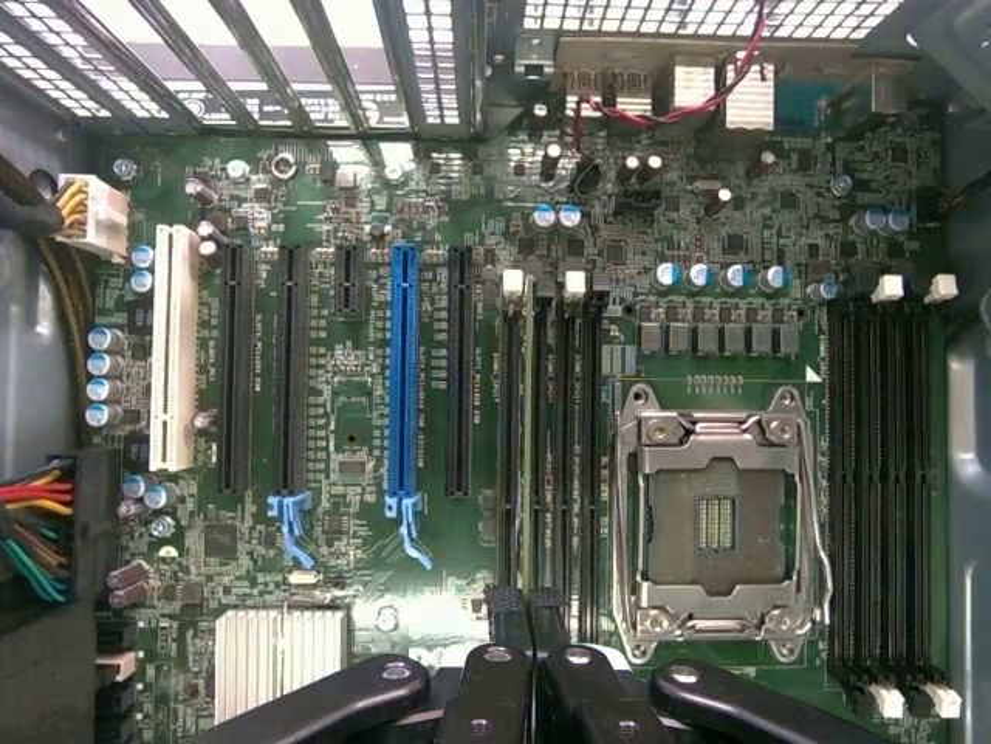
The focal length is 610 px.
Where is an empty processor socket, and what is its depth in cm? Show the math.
Pixel: (716, 520)
Edges: (719, 412), (722, 640)
Size in pixels = sqrt((722 - 719)**2 + (640 - 412)**2) = 228 px
Physical size ~ 8.5 cm
Depth = focal length * physical size / size in pixels = 610 * 8.5 / 228 = 22.7 cm
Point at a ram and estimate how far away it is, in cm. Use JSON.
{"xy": [528, 436], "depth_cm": 22.5}
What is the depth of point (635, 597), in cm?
22.6
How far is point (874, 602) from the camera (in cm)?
22.9
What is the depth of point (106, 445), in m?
0.224
